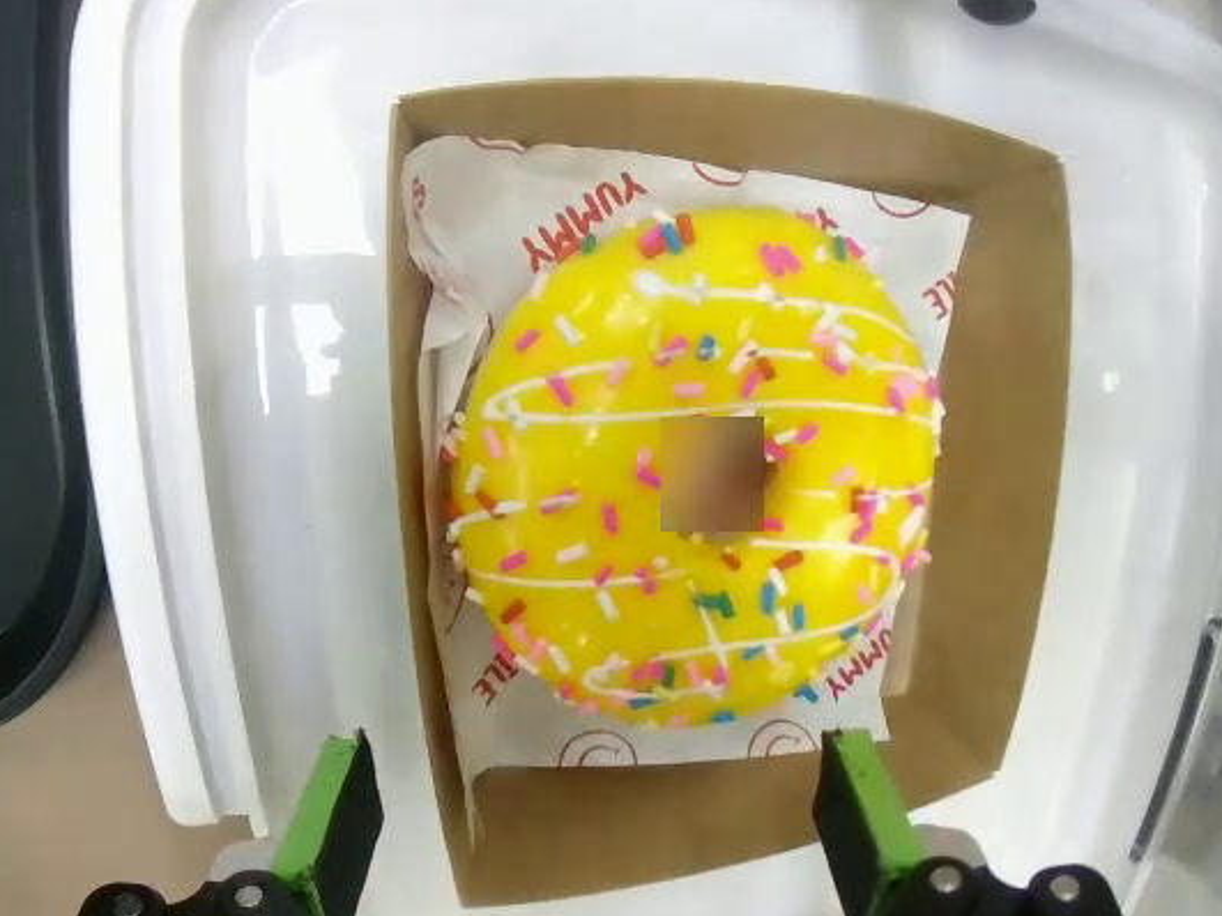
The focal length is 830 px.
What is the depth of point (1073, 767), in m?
0.231
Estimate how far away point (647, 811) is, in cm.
16.8
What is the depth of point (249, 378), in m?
0.137
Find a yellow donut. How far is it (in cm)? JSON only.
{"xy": [730, 309], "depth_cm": 12.3}
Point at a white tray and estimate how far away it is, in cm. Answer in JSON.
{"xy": [245, 51], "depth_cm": 11.9}
